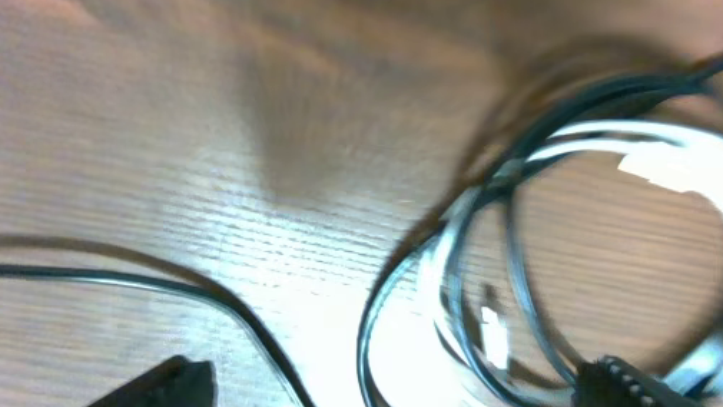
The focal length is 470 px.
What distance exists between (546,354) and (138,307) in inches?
6.06

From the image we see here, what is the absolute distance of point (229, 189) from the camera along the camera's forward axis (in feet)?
0.525

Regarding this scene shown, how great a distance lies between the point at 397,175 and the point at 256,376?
0.305 feet

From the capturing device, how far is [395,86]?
0.498 feet

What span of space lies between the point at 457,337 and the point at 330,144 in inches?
3.40

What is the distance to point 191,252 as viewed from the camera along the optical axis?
16.5cm

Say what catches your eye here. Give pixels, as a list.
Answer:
- white cable (650, 136)
- black cables (105, 275)

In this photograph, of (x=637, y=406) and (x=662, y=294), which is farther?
(x=662, y=294)

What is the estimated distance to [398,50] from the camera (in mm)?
149

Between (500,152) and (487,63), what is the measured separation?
0.030 meters

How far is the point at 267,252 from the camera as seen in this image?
0.165m

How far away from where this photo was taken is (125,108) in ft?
0.504

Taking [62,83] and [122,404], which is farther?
[62,83]

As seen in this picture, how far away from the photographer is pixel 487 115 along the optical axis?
0.505 feet

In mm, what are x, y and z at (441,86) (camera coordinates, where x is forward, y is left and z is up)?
(152, -26, 38)

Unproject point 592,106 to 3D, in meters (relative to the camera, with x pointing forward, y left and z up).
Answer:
(0.152, -0.078, 0.033)

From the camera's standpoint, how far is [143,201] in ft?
0.528

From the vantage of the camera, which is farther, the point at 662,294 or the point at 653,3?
the point at 662,294
